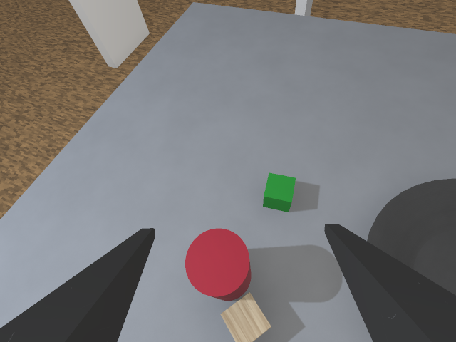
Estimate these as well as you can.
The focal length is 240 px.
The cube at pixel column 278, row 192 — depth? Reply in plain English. 24.3 centimeters.
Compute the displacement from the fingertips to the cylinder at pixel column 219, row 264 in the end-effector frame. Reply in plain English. About 1.2 centimeters left, 5.4 centimeters down and 3.5 centimeters forward.
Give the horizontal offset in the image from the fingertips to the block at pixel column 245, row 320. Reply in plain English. 0.8 centimeters right, approximately.
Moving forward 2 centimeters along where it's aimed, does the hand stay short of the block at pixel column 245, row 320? Yes.
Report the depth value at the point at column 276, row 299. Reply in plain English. Looks like 22.1 centimeters.
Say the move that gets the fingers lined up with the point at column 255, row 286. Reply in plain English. That's 1.9 centimeters right and 11.6 centimeters down.
